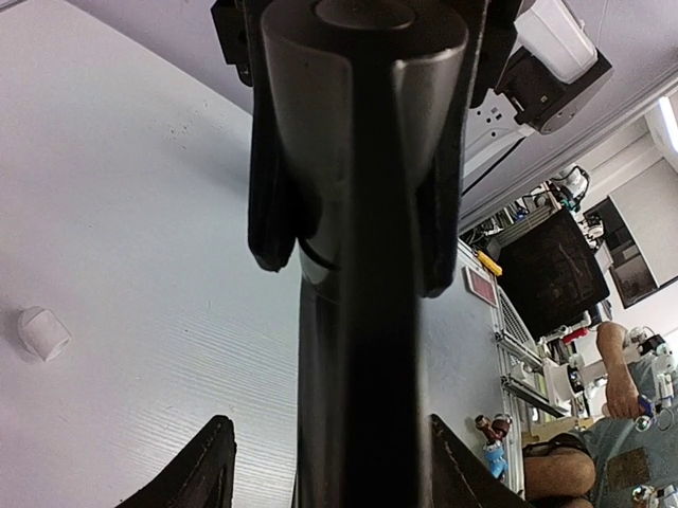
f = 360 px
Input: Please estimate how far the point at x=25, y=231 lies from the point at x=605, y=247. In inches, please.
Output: 113.8 inches.
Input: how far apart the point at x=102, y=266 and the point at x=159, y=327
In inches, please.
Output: 3.5 inches.
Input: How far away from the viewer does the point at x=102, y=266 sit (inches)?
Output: 12.8 inches.
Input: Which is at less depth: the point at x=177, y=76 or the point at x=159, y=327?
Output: The point at x=159, y=327.
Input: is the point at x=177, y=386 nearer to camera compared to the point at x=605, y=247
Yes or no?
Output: Yes.
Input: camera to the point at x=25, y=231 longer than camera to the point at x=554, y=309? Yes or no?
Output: No.
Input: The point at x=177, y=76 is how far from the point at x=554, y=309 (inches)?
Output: 65.5 inches.
